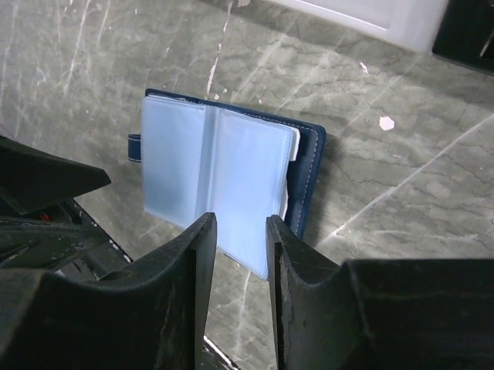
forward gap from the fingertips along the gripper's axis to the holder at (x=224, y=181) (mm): 47
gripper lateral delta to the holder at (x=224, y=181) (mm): left: 16
